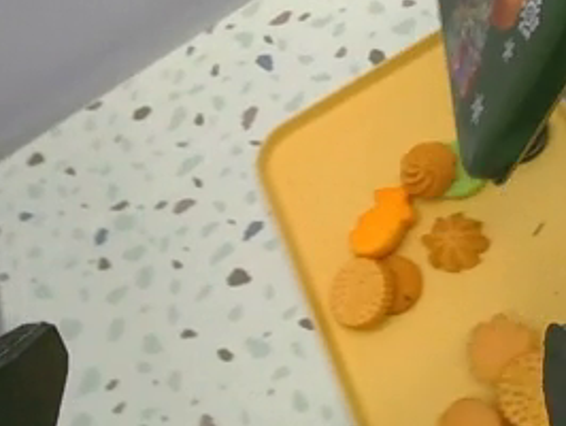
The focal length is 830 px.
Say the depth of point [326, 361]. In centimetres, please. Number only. 56.4
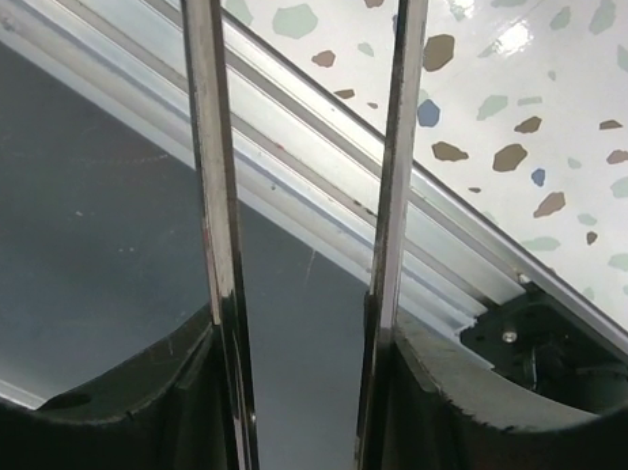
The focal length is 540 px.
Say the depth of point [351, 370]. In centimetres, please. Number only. 43.4
